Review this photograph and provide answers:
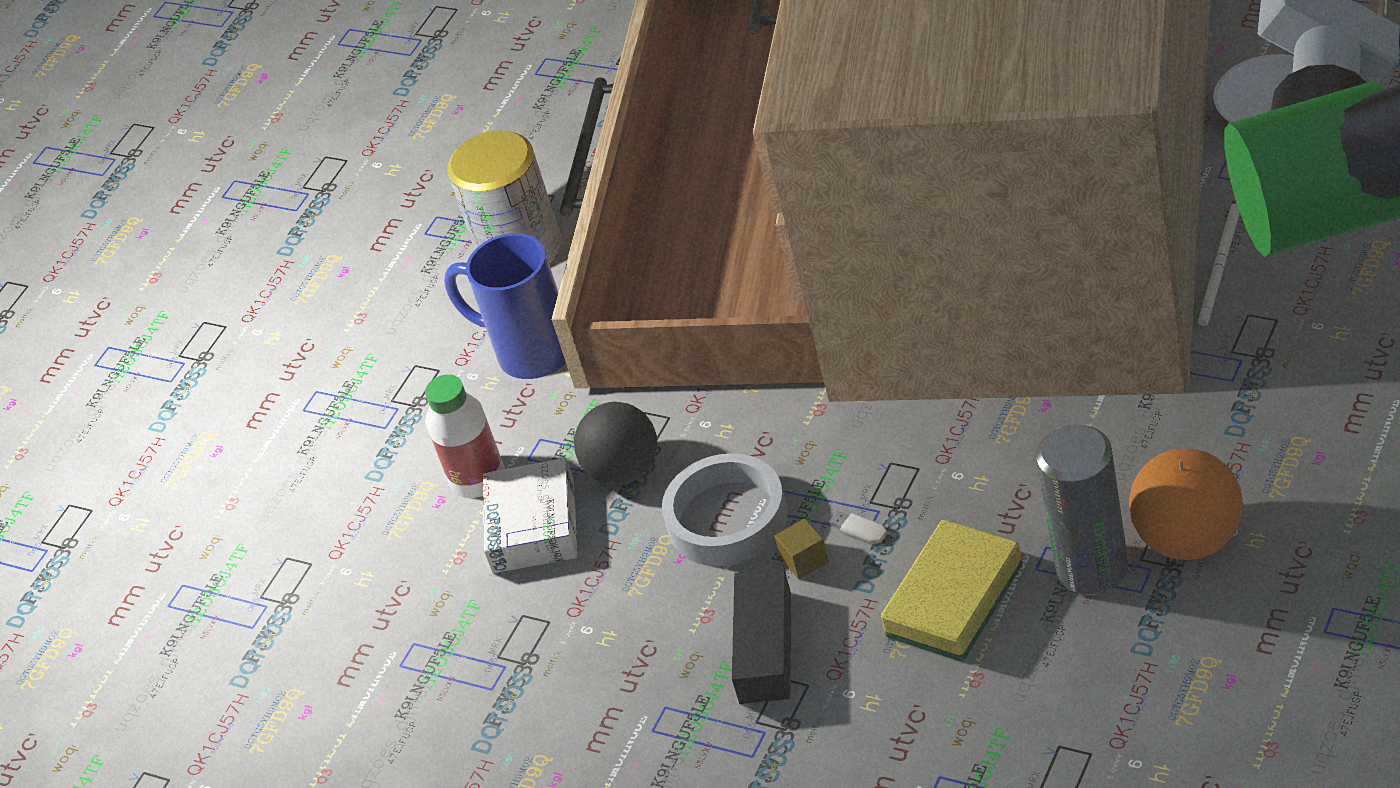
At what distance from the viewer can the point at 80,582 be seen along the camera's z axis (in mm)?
2306

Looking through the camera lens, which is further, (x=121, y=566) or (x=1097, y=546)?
(x=121, y=566)

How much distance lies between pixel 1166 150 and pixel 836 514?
1.223ft

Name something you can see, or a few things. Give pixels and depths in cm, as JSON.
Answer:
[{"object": "mug", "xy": [512, 303], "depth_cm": 230.2}, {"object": "USB stick", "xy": [859, 527], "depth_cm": 217.1}]

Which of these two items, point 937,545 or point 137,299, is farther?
point 137,299

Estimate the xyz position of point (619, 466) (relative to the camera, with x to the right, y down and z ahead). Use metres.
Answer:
(-0.062, 0.056, 2.220)

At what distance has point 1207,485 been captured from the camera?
204.8 cm

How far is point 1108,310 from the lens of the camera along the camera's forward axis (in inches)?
84.84

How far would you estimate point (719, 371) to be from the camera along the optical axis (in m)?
2.293

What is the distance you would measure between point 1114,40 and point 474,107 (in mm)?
751

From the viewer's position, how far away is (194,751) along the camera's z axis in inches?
85.02

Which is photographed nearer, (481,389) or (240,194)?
(481,389)

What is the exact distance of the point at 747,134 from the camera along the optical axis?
2.505 metres

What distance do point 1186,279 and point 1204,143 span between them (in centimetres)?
22.6

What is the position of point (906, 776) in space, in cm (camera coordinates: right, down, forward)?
(14.5, 26.8, 201.3)

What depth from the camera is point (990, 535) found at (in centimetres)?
211.6

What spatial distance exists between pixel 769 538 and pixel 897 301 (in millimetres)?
205

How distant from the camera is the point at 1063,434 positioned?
2.023 m
